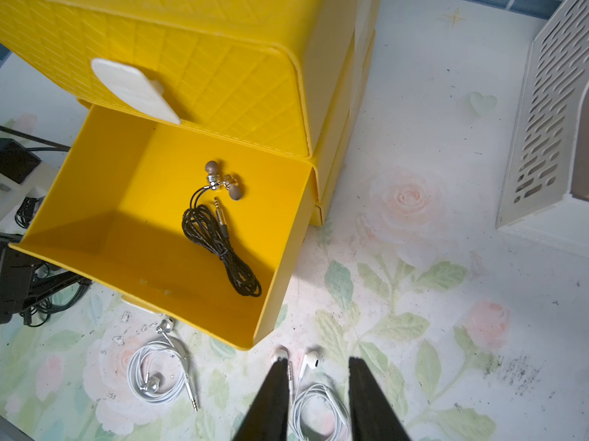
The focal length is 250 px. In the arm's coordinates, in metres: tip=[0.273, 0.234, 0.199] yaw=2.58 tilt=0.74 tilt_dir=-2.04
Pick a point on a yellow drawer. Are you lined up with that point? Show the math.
Yellow drawer: pixel (106, 225)
Spot straight below the gripper: (327, 327)
Error right in the picture ~ -0.204 m
Error up in the picture ~ 0.088 m
Picture right, in the arm's axes = (cos(yaw), sin(yaw)) = (cos(2.58), sin(2.58)) = (-0.846, 0.533)
Picture up, in the arm's axes = (-sin(yaw), cos(yaw)) = (-0.533, -0.846)
Move = error right * picture right + error up * picture up = -0.204 * (-0.846, 0.533) + 0.088 * (-0.533, -0.846) = (0.126, -0.183) m
New position = tip + move = (0.273, 0.234) + (0.126, -0.183) = (0.399, 0.051) m
Distance to move = sqrt(0.126**2 + (-0.183)**2) = 0.222 m
Lined up (within 0.02 m)? 0.222 >= 0.02, so no
